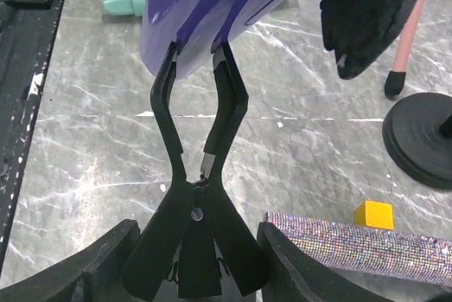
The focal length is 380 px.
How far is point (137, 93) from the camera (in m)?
0.408
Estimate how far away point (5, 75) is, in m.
0.406
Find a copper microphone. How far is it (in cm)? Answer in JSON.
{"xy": [401, 252], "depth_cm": 30.3}
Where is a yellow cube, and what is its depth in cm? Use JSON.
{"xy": [373, 215], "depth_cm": 33.2}
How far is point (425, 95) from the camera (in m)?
0.411
